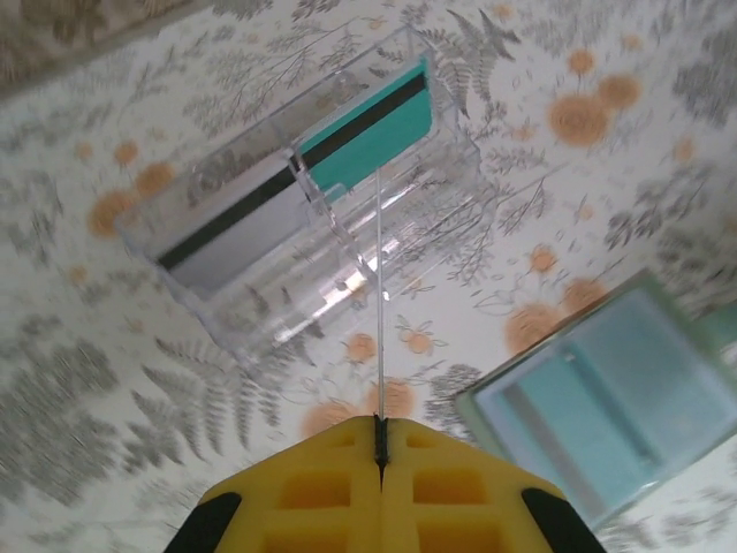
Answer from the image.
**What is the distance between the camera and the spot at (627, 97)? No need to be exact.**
I'd estimate 35 centimetres.

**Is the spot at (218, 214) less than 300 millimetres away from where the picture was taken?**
yep

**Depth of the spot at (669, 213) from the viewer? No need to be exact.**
Roughly 31 centimetres.

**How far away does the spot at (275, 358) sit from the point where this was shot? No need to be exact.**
Looks like 30 centimetres.

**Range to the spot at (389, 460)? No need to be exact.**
Close to 7 centimetres.

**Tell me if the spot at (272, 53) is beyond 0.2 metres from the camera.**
yep

